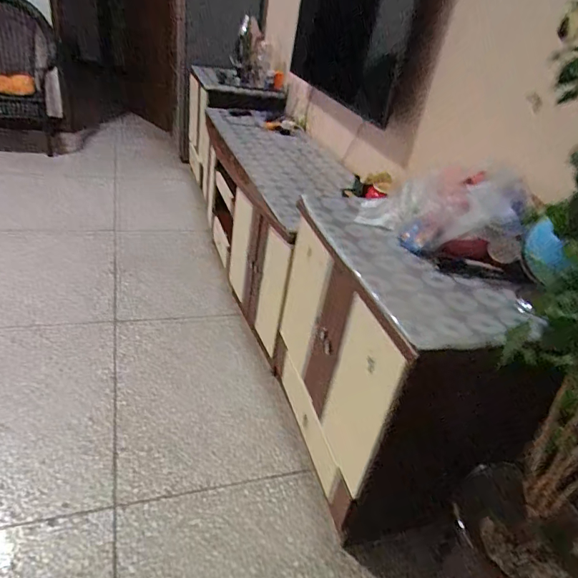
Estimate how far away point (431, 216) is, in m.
1.04
